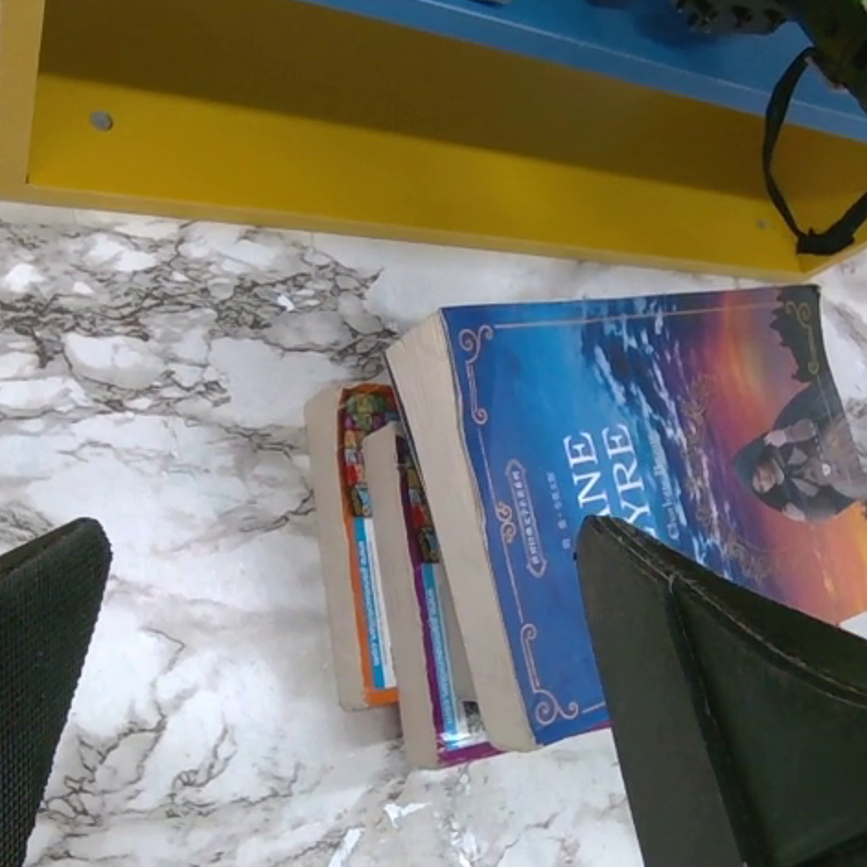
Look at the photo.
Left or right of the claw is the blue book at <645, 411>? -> right
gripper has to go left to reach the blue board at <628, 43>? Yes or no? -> no
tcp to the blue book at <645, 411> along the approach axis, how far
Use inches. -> approximately 4.7 inches
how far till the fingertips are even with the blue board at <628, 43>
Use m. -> approximately 0.227 metres
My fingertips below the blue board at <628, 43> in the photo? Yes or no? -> yes
